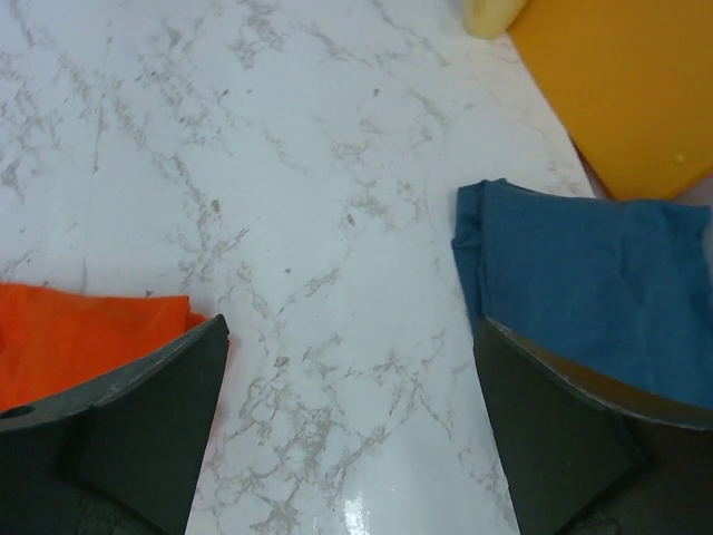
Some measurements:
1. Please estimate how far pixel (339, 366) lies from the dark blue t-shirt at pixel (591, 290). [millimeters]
241mm
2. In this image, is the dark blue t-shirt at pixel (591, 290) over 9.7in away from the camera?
yes
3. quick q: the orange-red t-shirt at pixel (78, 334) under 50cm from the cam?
yes
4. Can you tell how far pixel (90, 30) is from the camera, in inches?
19.1in
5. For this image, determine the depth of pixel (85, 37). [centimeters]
48.0cm
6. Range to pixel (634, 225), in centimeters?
42.5cm
